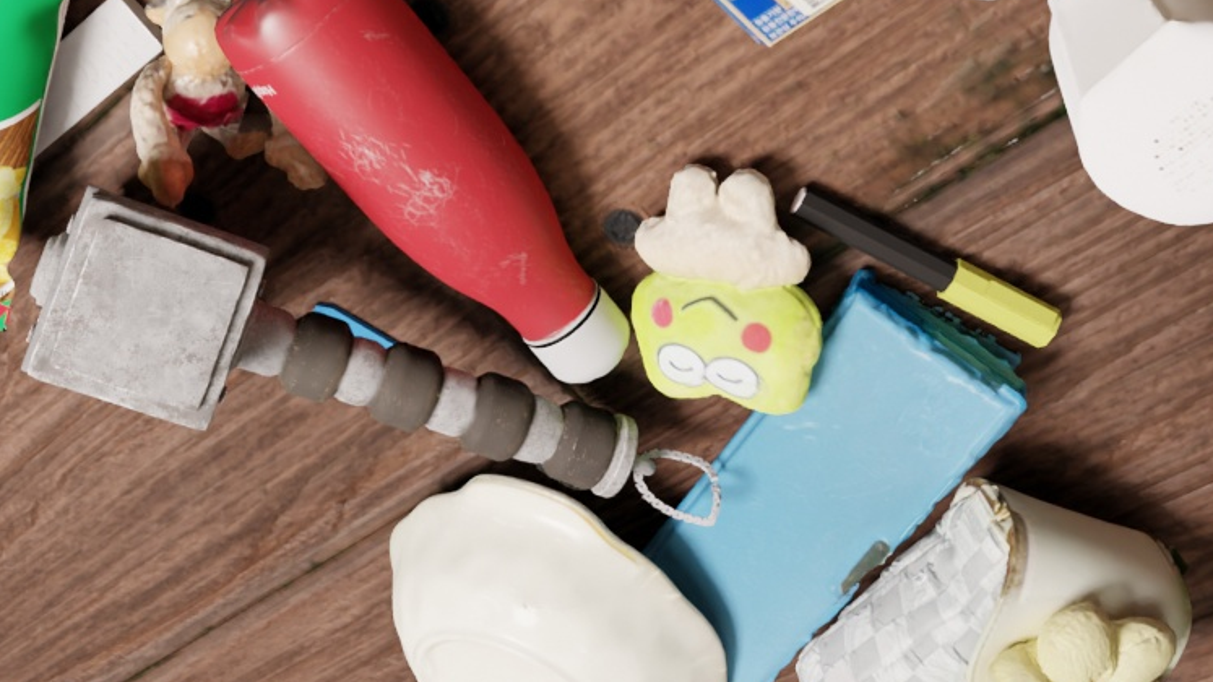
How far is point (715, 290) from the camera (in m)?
0.641
